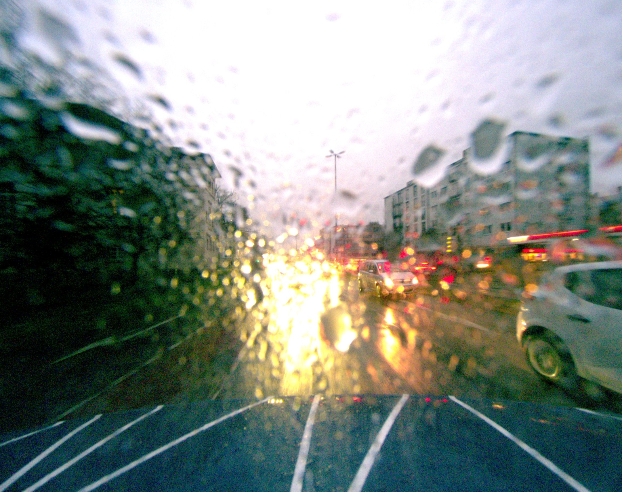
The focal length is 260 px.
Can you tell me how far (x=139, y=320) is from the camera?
875 centimetres

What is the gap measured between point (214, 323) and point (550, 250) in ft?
146

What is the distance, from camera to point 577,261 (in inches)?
1402

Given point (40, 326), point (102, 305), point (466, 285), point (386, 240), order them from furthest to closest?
point (386, 240), point (466, 285), point (102, 305), point (40, 326)

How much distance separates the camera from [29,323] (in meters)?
7.92

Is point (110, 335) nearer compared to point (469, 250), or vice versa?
point (110, 335)

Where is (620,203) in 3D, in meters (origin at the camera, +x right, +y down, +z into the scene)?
(76.66, -10.33, 63.39)

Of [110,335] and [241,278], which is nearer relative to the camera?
[110,335]

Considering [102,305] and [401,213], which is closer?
[102,305]

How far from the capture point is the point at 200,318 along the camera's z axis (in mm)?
8344

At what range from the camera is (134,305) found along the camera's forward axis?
10.8 metres

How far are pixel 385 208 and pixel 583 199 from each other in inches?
1499

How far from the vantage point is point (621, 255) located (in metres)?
36.1

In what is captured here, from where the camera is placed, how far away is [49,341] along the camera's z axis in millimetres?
5928

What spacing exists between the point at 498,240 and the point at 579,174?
14638 millimetres

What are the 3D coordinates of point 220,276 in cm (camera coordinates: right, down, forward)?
(-1124, 384, 3287)

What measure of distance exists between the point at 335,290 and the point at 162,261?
60.1 feet

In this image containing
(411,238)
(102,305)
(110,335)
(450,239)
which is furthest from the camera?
(411,238)

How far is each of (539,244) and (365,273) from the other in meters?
35.6

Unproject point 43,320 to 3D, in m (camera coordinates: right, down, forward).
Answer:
(-8.05, 2.27, 8.00)

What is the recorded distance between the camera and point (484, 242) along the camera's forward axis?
3925 cm

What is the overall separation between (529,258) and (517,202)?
7.63 meters

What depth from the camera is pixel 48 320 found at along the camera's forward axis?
8324 millimetres
